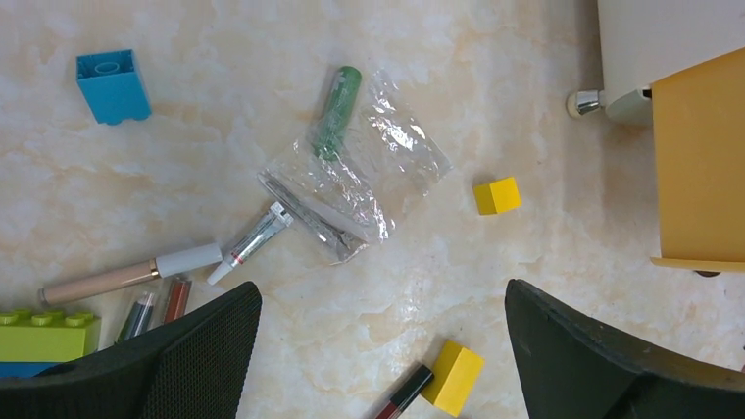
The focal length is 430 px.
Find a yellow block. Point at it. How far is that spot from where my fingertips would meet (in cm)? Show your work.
Where the fingertips would meet: pixel (382, 290), depth ≈ 14.9 cm
Yellow block: pixel (457, 367), depth ≈ 32.6 cm
Forward = object depth - fingertip depth = 32.6 - 14.9 = 17.7 cm
Right of the fingertips ≈ 5.8 cm
Down from the fingertips ≈ 8.2 cm
Straight-line distance = √(forward² + right² + down²) = √(17.7² + 5.8² + 8.2²) = 20.4 cm
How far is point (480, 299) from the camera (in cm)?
36.1
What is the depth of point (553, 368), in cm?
10.8
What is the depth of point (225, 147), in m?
0.292
